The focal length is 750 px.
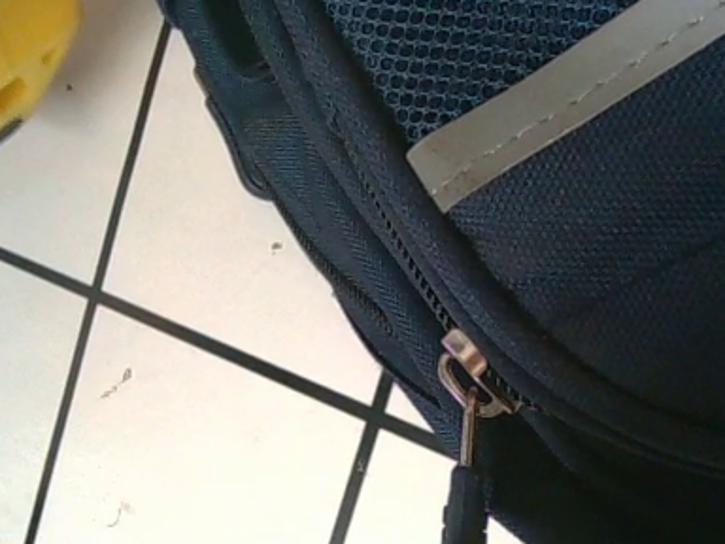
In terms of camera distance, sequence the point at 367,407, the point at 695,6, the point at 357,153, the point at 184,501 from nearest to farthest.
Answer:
the point at 695,6
the point at 357,153
the point at 367,407
the point at 184,501

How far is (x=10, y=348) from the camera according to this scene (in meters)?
0.244

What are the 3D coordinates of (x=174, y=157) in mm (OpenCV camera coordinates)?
(-52, -32, 218)

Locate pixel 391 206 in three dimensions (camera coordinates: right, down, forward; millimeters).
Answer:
(4, -9, 106)

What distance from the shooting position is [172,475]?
208 mm

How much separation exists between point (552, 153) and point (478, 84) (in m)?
0.014

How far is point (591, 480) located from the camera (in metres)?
0.107

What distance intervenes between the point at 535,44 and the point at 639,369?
1.75 inches

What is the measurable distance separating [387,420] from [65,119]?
0.141 m

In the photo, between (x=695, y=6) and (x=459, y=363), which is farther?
(x=459, y=363)

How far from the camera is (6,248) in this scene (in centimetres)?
24.9

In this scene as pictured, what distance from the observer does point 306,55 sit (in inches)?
4.35

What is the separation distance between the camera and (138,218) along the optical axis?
22.3 cm

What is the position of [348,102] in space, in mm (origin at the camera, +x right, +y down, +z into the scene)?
(-2, -23, 106)

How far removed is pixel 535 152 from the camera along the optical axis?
0.311ft

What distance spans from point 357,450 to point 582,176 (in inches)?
4.26

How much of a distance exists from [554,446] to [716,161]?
47 mm

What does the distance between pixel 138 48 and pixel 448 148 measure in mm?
157

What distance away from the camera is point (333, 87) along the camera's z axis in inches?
4.22

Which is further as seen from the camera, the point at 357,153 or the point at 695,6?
the point at 357,153

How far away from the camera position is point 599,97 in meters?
0.091

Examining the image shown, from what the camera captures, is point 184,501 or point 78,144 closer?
point 184,501

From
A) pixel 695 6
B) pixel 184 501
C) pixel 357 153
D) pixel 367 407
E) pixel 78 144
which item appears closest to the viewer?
pixel 695 6
